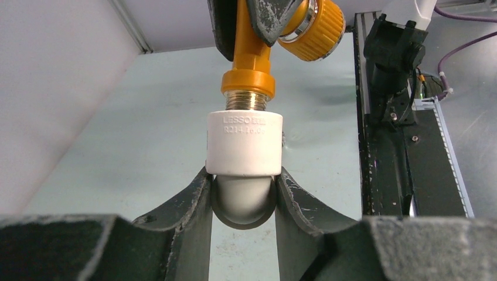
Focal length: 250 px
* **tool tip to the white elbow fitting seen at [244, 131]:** 4.5 cm.
